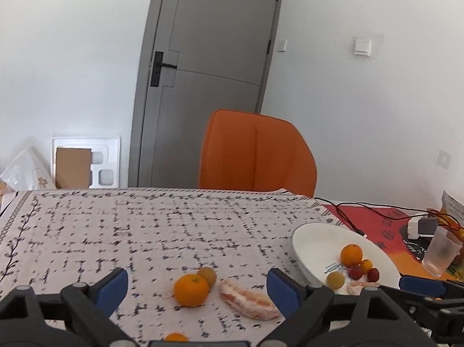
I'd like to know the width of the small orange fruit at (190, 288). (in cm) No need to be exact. 4cm
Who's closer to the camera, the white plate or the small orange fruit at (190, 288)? the small orange fruit
